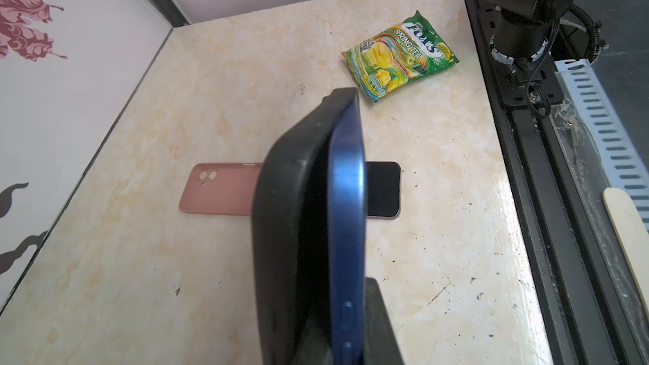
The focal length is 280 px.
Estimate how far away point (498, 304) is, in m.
0.27
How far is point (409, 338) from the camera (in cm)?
26.9
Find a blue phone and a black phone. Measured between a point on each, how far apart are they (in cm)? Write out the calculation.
Blue phone: pixel (346, 278), depth ≈ 5.6 cm
Black phone: pixel (384, 172), depth ≈ 35.7 cm
Gap in the image plane ≈ 5.4 cm
Depth gap = 35.7 − 5.6 = 30.1 cm
Straight-line distance = √(gap in the image plane² + depth gap²) = √(5.4² + 30.1²) = 30.6 cm
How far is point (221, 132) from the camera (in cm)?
48.0
